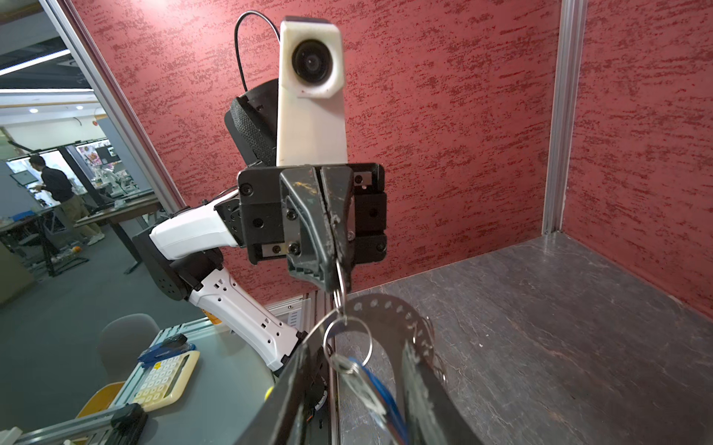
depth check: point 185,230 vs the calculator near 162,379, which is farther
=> Of point 185,230 and the calculator near 162,379, the more remote from the camera is the calculator near 162,379.
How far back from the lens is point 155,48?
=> The camera sees point 155,48 at a depth of 0.517 m.
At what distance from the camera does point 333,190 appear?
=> The scene depth at point 333,190 is 0.137 m.
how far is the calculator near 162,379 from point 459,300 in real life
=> A string stretched from point 459,300 to the calculator near 162,379 would measure 0.776 m.
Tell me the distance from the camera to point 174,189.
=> The z-distance from the camera to point 174,189 is 0.630 m.
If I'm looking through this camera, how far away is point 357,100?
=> The distance between the lens and point 357,100 is 0.597 m.
